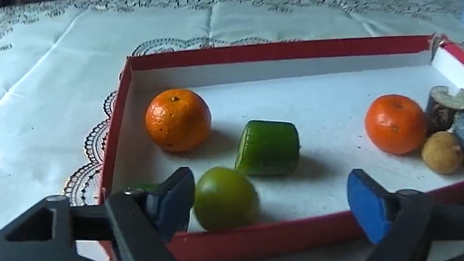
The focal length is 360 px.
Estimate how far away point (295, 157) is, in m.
0.21
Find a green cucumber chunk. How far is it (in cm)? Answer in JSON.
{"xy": [268, 149], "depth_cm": 20.3}
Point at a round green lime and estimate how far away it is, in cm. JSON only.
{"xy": [225, 198], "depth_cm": 16.3}
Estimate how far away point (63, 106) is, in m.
0.27
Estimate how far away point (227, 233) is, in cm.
14.2
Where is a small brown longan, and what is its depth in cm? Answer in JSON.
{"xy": [442, 152], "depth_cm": 21.2}
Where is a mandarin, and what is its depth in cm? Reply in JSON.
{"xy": [178, 120], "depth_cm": 21.5}
